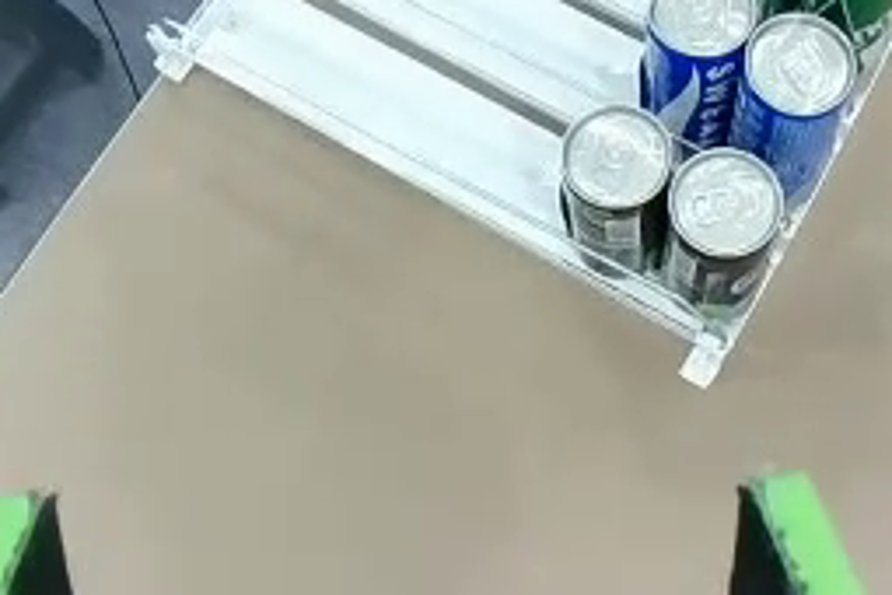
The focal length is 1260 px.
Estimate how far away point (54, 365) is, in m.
0.701
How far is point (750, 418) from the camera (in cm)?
63.1
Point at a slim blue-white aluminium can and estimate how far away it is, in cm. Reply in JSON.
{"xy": [799, 71], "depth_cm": 55.2}
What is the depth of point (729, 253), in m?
0.544
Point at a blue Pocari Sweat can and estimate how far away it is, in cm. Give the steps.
Position in the image: (704, 1)
Edges: (648, 43), (740, 65)
Size in the image = √((740 - 648)² + (65 - 43)²) = 95 px
Actual size ≈ 4.4 cm
Distance from the camera = focal length · actual size / size in the image = 1260 · 4.4 / 95 = 58.4 cm
